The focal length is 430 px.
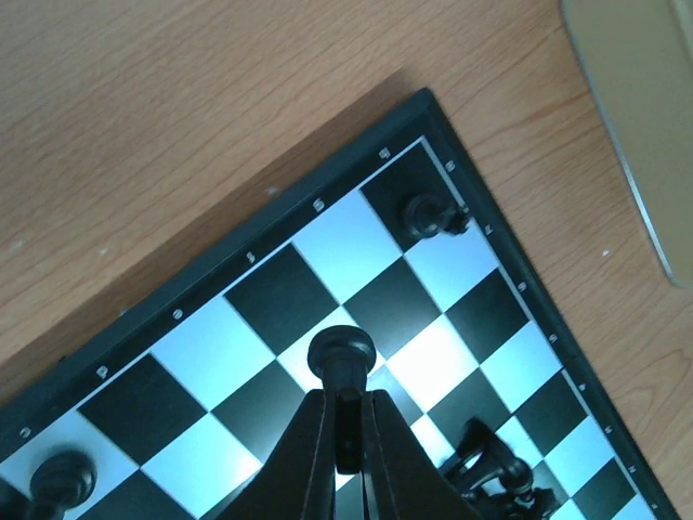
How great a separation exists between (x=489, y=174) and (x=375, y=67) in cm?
6.9

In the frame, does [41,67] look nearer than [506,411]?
Yes

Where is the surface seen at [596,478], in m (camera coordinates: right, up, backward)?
(0.130, -0.111, -0.215)

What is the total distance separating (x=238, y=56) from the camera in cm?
15.6

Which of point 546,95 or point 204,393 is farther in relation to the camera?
point 546,95

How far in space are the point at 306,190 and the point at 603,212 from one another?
0.507 ft

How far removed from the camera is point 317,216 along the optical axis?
15.6 cm

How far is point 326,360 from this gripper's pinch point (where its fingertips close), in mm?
14

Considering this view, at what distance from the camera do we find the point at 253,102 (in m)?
0.160

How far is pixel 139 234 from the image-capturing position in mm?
157

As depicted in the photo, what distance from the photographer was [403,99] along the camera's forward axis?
6.87 inches

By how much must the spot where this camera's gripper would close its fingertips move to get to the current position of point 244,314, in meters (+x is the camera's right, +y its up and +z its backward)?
(-0.037, 0.015, -0.060)

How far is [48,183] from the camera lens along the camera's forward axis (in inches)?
5.76

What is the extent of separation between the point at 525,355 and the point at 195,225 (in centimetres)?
15.3

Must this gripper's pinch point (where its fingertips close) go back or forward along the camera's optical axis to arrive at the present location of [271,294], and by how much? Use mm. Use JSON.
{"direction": "forward", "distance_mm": 61}

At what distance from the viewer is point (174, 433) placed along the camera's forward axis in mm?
155

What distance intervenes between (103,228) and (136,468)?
0.089m

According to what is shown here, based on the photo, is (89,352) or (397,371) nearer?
(89,352)

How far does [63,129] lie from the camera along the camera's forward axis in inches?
5.70

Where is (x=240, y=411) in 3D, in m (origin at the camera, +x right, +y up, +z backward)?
(-0.039, -0.057, -0.160)

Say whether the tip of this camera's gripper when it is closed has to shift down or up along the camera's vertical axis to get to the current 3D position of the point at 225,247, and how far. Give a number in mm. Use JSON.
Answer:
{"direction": "up", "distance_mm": 40}

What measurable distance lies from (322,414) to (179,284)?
89 mm

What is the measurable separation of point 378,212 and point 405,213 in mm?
10

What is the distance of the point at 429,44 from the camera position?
17.4 centimetres

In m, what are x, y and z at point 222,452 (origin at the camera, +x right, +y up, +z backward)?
(-0.046, -0.073, -0.161)
